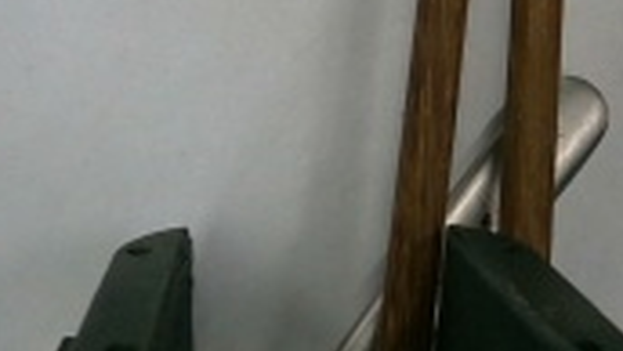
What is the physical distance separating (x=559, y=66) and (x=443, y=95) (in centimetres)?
1.6

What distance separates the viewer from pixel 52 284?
0.113 metres

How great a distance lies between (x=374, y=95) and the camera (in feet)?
0.398

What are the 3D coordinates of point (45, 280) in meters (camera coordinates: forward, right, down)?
(0.113, -0.039, 0.016)

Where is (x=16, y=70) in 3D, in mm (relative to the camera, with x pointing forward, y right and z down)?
(114, -44, -15)

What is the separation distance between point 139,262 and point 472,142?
58 mm

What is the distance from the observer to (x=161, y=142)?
11.6 cm

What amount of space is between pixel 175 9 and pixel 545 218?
6.1 centimetres

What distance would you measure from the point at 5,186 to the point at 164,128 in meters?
0.025

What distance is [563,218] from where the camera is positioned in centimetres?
12.4

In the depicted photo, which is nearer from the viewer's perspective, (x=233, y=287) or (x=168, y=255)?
(x=168, y=255)

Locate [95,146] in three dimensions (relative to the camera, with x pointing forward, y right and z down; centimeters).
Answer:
(11.5, -3.2, -0.4)

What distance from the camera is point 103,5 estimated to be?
0.116m

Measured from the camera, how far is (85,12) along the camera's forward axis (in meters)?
0.116

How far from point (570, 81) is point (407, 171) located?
0.030m

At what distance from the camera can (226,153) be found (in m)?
0.118

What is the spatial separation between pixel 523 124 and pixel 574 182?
0.083 feet

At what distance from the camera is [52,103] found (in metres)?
0.114

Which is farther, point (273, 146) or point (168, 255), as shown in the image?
point (273, 146)

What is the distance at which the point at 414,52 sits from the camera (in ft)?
0.392
